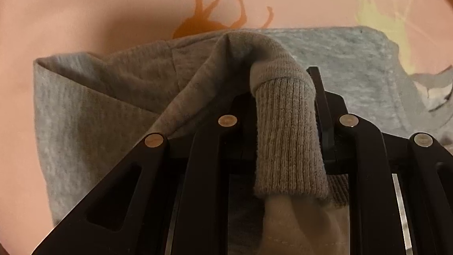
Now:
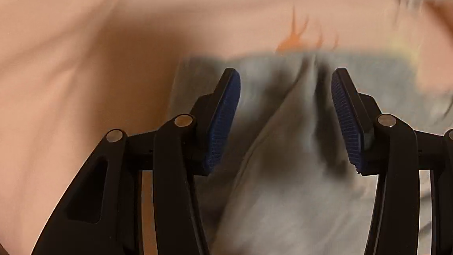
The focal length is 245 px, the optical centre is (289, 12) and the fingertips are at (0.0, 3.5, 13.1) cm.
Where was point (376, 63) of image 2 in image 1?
[330, 44]
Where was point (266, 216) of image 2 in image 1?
out of view
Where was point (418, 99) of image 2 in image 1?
[406, 83]
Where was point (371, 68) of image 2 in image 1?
[322, 51]
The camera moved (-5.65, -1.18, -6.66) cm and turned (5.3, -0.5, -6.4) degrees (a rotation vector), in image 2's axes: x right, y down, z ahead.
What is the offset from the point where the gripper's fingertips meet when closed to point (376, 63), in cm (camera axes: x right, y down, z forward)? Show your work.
Match in image 1: (330, 44)
Lens distortion: too large to triangulate
Depth ≈ 21.5 cm
Right of the camera ≈ 8.1 cm
Down from the camera ≈ 4.8 cm
From the fingertips = (right, down, depth) − fingertips = (8.1, 4.8, 21.5) − (0.0, 3.5, 13.1) = (8.1, 1.3, 8.4) cm
Between the fingers? no
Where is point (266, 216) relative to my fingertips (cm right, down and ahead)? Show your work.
Match in image 1: out of view, so can't triangulate
Depth ≈ 11.5 cm
Right of the camera ≈ -1.5 cm
Down from the camera ≈ 13.0 cm
From the fingertips = (right, down, depth) − fingertips = (-1.5, 13.0, 11.5) − (0.0, 3.5, 13.1) = (-1.5, 9.5, -1.6) cm
Between the fingers? no
